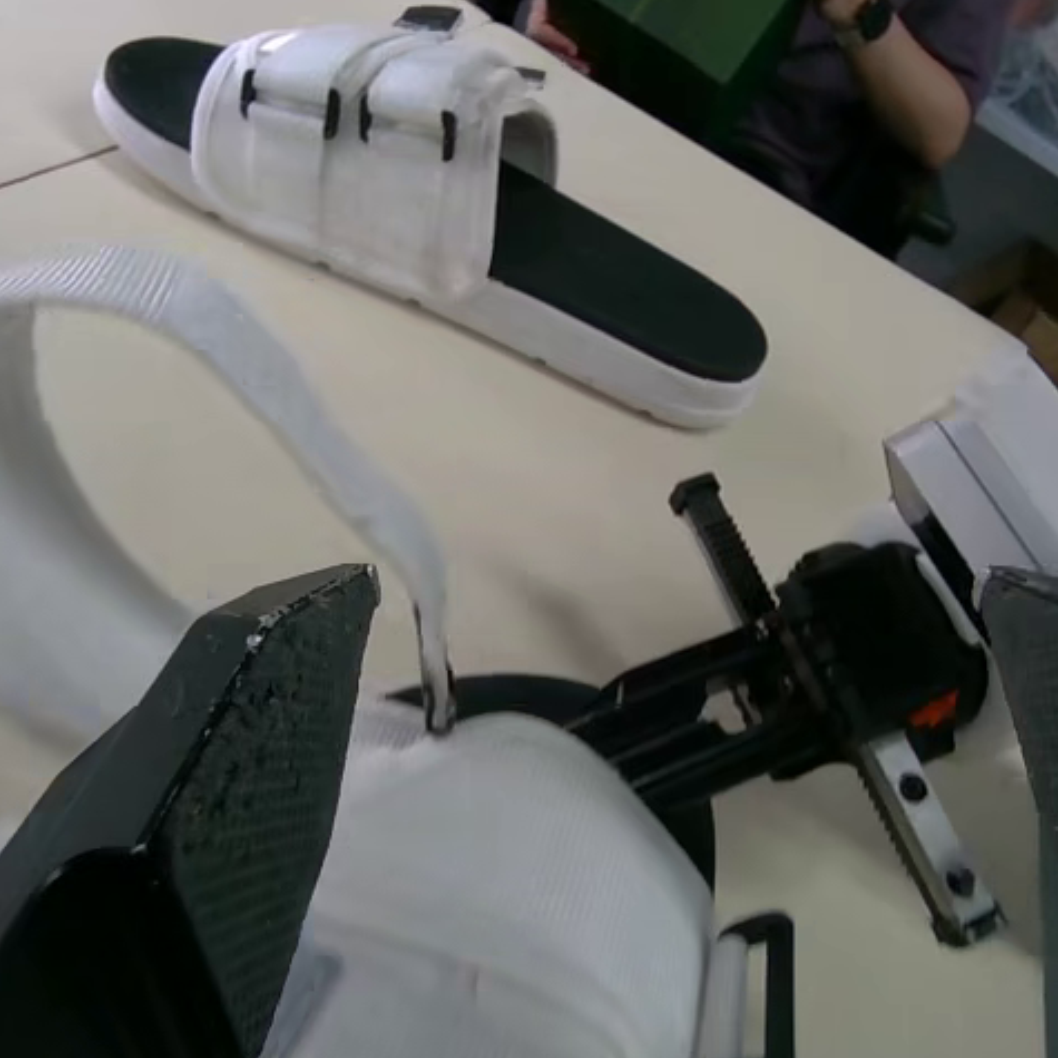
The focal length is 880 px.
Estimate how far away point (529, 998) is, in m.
0.132
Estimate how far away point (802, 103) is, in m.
1.037
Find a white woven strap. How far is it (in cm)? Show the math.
Pixel: (348, 143)
Edges: (208, 78), (496, 193)
Size in pixels = sqrt((496 - 208)**2 + (193 - 78)**2) = 310 px
True size ~ 10.0 cm
Depth = focal length * true size / size in pixels = 880 * 10.0 / 310 = 28.4 cm
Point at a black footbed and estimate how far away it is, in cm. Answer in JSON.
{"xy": [562, 255], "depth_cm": 32.9}
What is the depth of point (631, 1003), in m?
0.139
